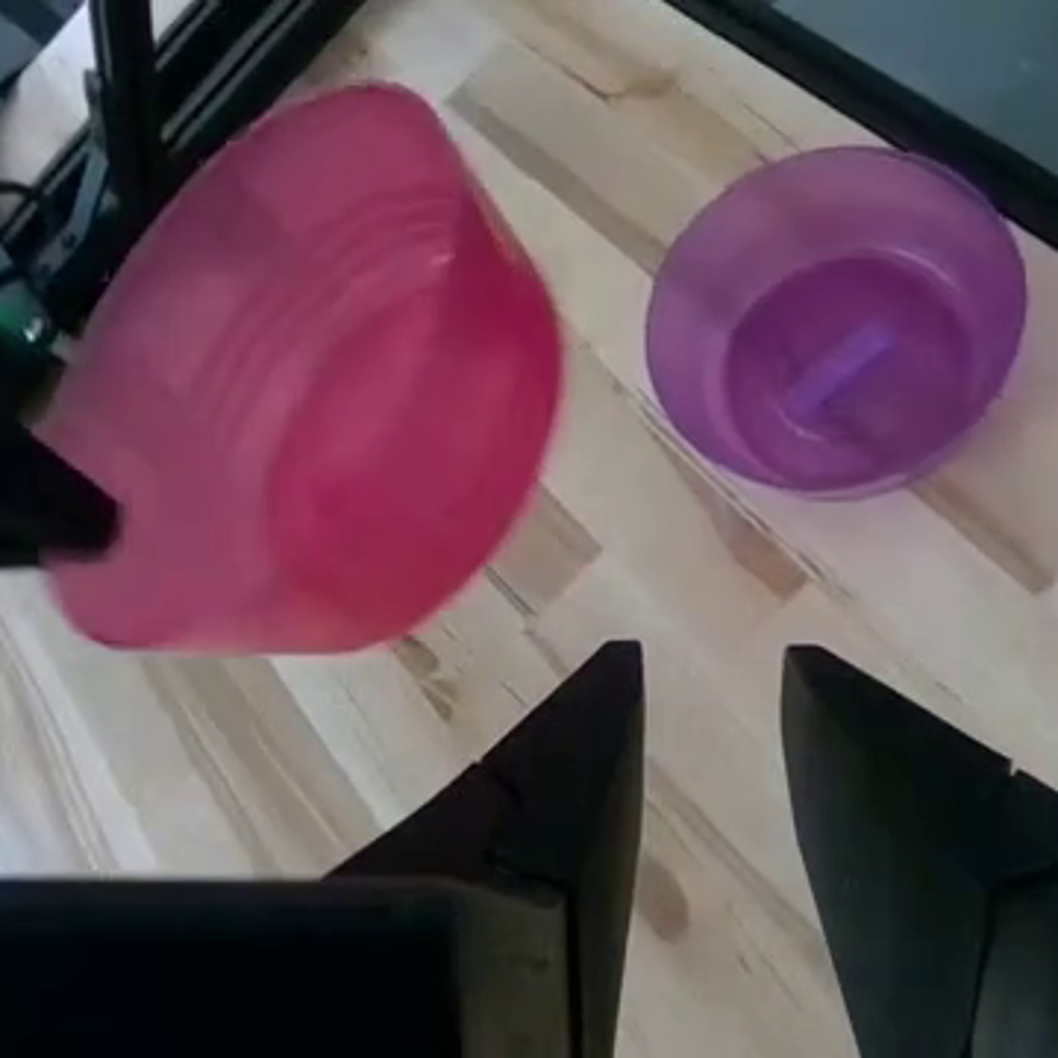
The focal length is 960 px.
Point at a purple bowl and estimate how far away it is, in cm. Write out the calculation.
Location: (839, 292)
Edge pixels: (703, 453), (971, 185)
Apparent size = √((971 − 703)² + (453 − 185)²) = 379 px
Real size ≈ 12.6 cm
Depth = focal length × real size / apparent size = 960 × 12.6 / 379 = 31.9 cm
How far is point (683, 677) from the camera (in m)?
0.332
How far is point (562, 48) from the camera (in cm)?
43.6
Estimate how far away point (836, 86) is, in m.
0.378
